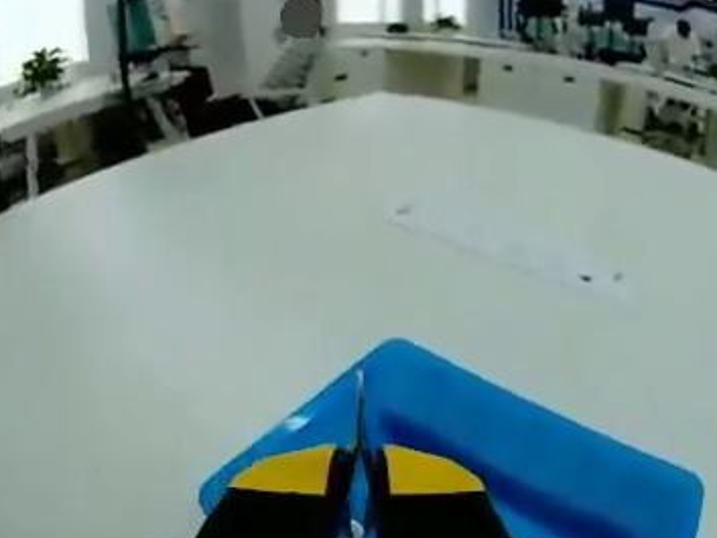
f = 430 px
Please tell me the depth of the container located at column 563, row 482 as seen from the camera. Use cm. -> 16.5 cm
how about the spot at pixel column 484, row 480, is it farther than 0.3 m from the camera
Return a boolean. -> false
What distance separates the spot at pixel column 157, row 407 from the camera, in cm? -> 23.1 cm
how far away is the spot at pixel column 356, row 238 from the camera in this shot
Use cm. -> 40.0 cm
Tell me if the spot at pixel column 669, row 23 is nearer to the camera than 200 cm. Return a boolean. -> false
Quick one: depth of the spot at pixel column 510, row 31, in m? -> 4.870 m
